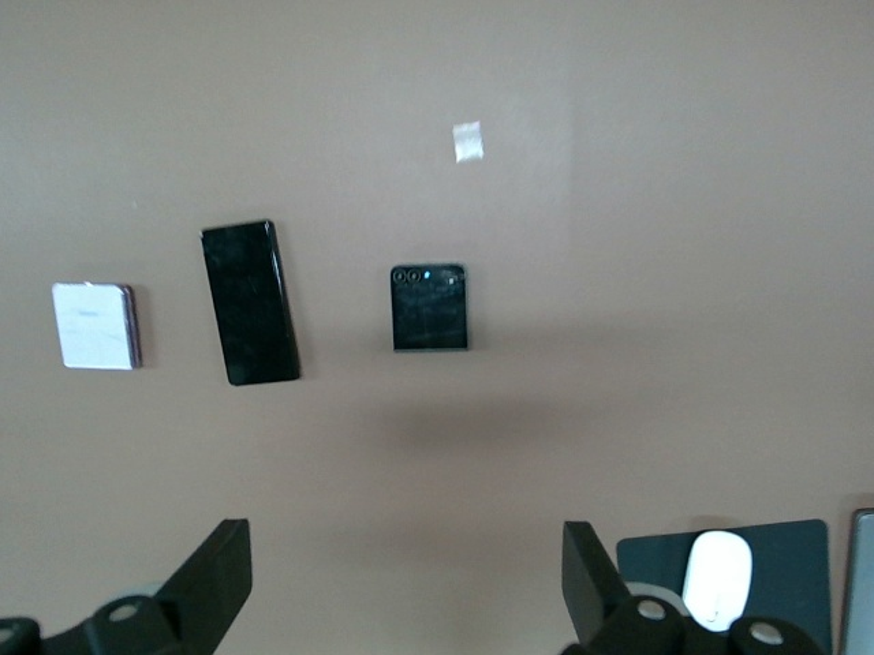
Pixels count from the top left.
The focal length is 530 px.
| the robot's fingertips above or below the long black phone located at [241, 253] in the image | below |
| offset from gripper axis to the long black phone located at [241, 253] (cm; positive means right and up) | [-18, 11] |
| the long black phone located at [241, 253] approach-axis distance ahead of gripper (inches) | 14 |
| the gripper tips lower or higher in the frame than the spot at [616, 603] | higher |
